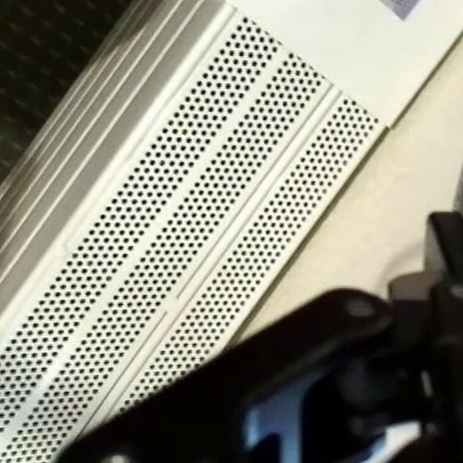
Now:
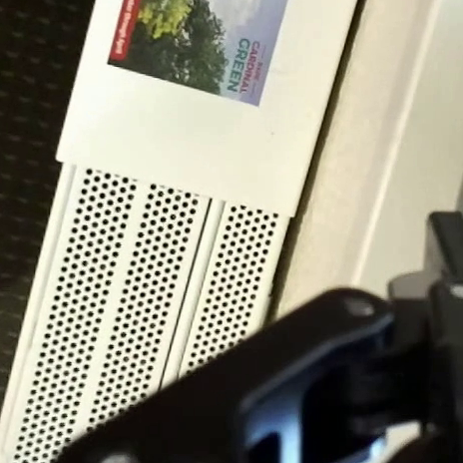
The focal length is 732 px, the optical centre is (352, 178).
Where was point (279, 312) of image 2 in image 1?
[344, 208]
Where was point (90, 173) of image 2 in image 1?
[245, 21]
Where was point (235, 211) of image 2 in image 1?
[346, 104]
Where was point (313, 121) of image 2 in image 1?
[440, 52]
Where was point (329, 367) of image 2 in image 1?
on the gripper
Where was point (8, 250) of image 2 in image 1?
out of view
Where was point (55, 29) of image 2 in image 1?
out of view
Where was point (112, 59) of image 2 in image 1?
out of view
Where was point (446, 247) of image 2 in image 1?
on the gripper
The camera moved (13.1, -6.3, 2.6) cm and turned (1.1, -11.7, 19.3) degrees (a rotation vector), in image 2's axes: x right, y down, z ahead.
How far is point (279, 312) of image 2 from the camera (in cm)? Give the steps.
Match in image 1: (344, 208)
Lens distortion: small
Corrected for the turn = (344, 208) rotated by (-1.1, 11.7, -19.3) degrees = (506, 198)
Disparity in x = 506 - 279 = 227 px
Pixels from centre = 506 - 352 = 154 px
Depth = (focal length * move right - pixels from centre * move ahead) / disparity = (732 * 13.1 - 154 * 2.6) / 227 = (9589.2 - 400.4) / 227 = 9188.8 / 227 = 40.5 cm
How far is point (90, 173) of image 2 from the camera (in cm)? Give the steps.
Match in image 1: (245, 21)
Lens distortion: small
Corrected for the turn = (245, 21) rotated by (-1.1, 11.7, -19.3) degrees = (350, 56)
Disparity in x = 350 - 90 = 260 px
Pixels from centre = 350 - 352 = -2 px
Depth = (focal length * move right - pixels from centre * move ahead) / disparity = (732 * 13.1 - (-2) * 2.6) / 260 = (9589.2 - (-5.2)) / 260 = 9594.4 / 260 = 36.9 cm
